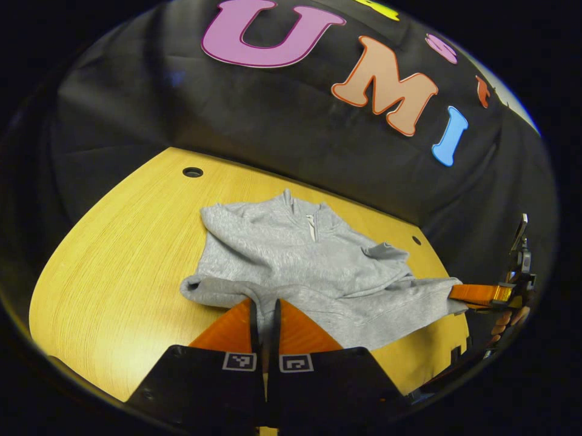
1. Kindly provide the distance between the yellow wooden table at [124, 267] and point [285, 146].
The distance from the yellow wooden table at [124, 267] to point [285, 146] is 18.1 in.
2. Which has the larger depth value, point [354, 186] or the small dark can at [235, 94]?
I can't tell, because I don't see any small dark can.
